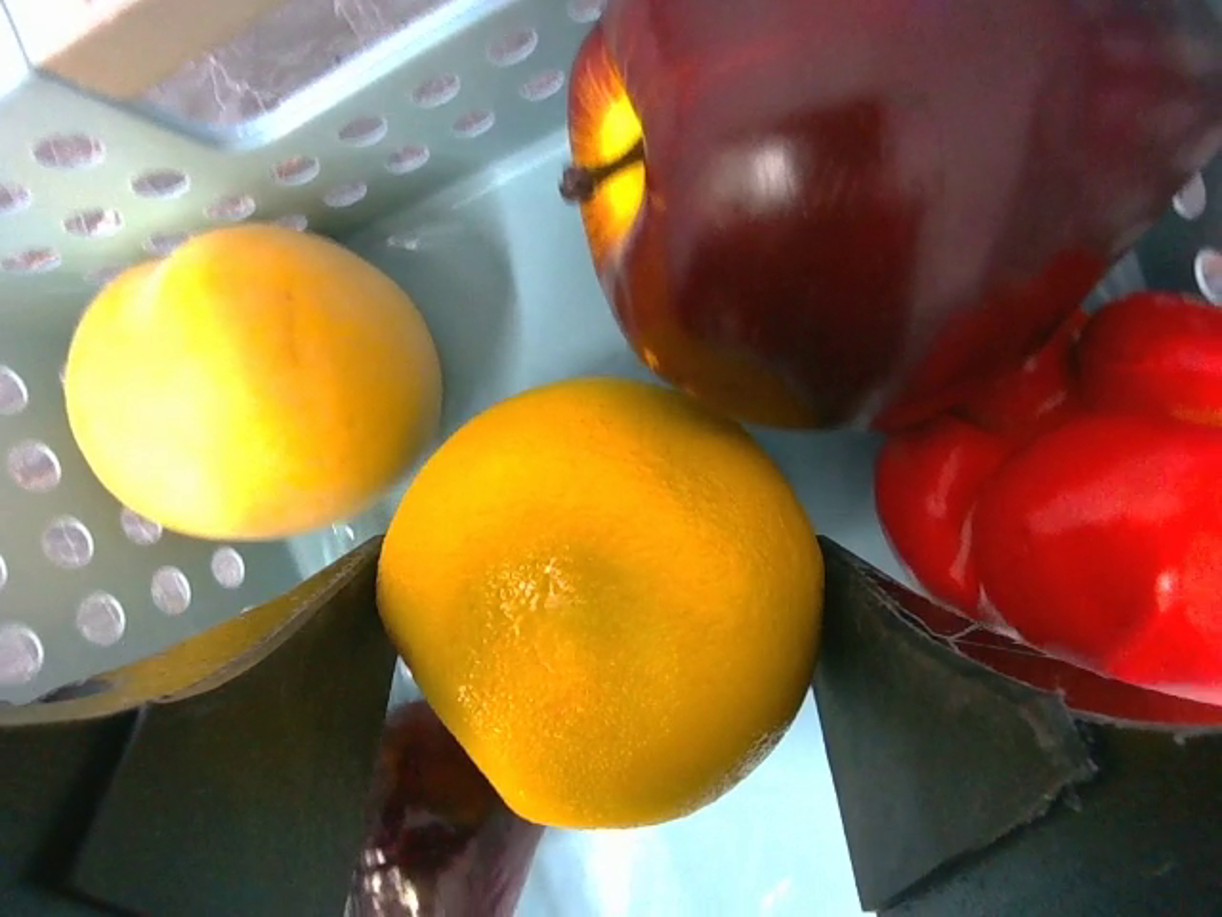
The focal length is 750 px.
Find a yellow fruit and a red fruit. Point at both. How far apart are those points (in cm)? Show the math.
Yellow fruit: pixel (600, 574), depth ≈ 10.3 cm
Red fruit: pixel (1152, 348), depth ≈ 9.6 cm
Offset in the image plane ≈ 7.8 cm
Depth offset = 10.3 - 9.6 = 0.7 cm
Straight-line distance = sqrt(offset in the image plane^2 + depth offset^2) = sqrt(7.8^2 + 0.7^2) = 7.8 cm
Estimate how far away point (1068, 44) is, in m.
0.08
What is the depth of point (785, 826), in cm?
16.7
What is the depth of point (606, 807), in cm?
10.6
